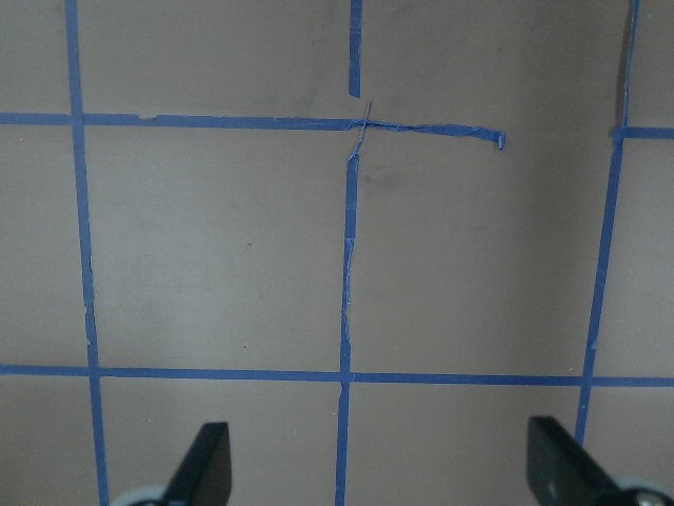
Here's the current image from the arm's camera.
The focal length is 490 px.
Prompt: How far back from the lens is point (625,123)? Give it in cm.
Response: 43.9 centimetres

Prompt: How far back from the lens is point (322,62)? Give it in cm.
Response: 42.8 centimetres

Prompt: How far back from the lens is point (223,183)? Give it in cm.
Response: 44.7 centimetres

Prompt: How far back from the lens is point (492,154)? Give it in cm.
Response: 44.4 centimetres

